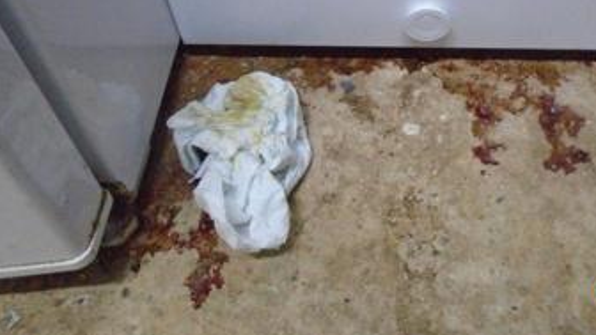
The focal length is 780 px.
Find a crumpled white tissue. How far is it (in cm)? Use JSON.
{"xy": [245, 156], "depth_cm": 80.8}
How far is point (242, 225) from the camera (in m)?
0.795
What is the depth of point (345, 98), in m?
0.933
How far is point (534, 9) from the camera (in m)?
0.885
